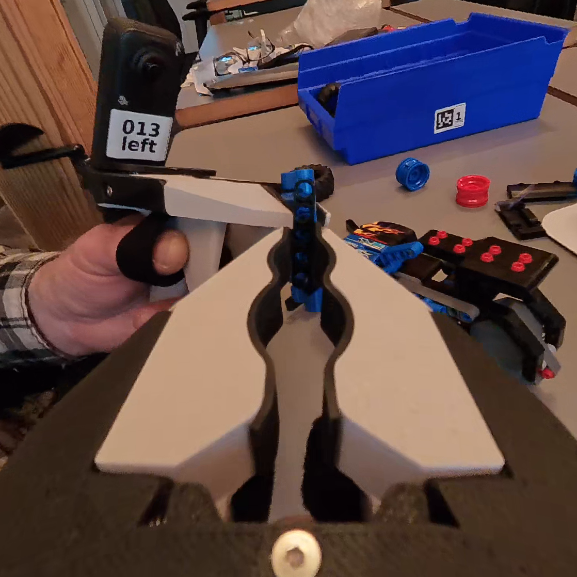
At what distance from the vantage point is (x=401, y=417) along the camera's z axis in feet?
0.235

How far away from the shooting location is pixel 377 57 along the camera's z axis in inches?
24.56

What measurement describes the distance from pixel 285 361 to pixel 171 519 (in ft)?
0.810

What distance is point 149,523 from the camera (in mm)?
60

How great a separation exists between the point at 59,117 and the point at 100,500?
72.5cm

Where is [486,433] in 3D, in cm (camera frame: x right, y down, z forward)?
(3.3, 2.4, 6.8)

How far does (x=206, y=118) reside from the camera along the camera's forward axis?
758mm

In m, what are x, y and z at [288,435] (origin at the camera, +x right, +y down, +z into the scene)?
(0.001, 0.089, 0.261)

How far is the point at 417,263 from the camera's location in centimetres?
26.9

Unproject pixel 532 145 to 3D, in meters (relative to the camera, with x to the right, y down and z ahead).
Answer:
(0.290, -0.171, 0.476)

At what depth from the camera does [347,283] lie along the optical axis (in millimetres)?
103

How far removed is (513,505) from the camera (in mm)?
59

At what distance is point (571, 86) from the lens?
1.934ft

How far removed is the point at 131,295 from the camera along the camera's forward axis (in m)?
0.255
